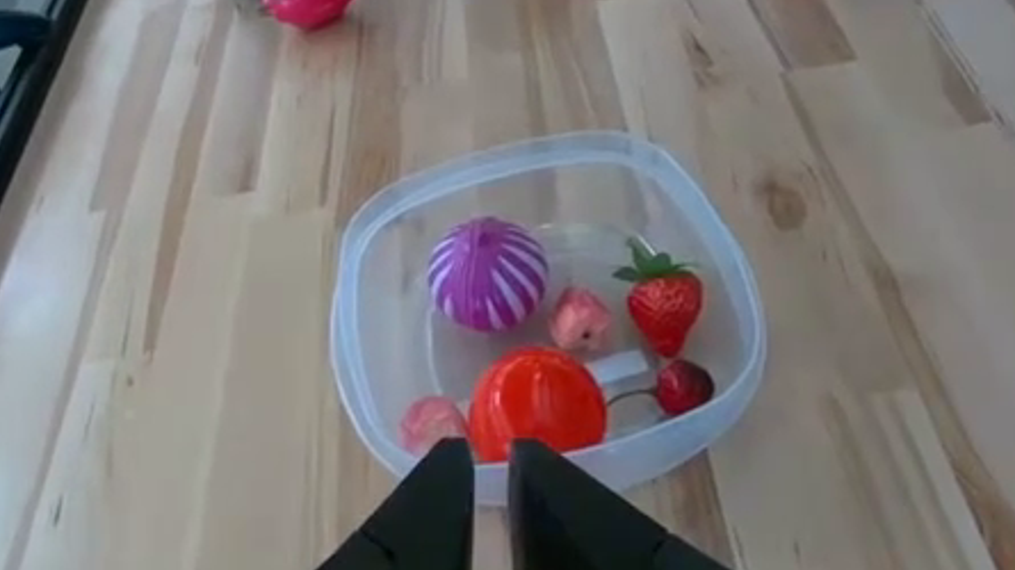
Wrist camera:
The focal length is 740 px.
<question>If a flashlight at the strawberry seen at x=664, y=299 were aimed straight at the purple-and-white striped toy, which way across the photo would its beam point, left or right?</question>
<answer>left</answer>
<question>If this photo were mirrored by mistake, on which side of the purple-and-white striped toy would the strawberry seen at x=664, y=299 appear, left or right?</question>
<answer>left</answer>
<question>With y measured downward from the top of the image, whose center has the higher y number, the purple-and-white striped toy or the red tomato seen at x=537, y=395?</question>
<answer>the red tomato</answer>
